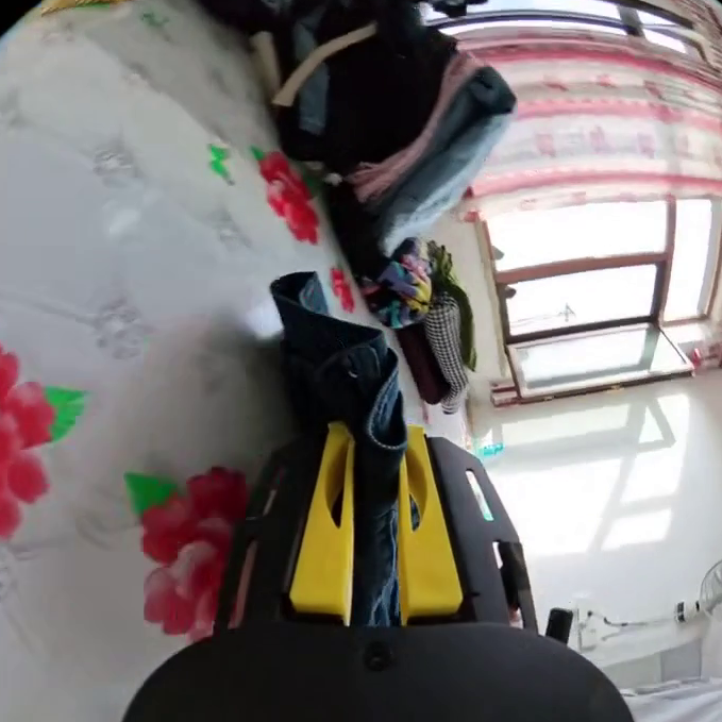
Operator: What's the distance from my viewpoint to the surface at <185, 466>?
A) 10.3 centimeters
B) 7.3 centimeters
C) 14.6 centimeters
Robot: C) 14.6 centimeters
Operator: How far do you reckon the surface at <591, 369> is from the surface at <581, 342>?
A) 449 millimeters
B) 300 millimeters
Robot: B) 300 millimeters
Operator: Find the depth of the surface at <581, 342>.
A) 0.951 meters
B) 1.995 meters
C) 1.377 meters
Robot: B) 1.995 meters
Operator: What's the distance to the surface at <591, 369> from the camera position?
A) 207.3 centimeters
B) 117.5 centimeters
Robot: A) 207.3 centimeters
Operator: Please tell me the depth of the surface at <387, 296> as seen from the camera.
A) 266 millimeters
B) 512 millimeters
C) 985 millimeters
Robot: B) 512 millimeters
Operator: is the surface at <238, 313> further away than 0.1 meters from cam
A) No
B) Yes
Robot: B) Yes
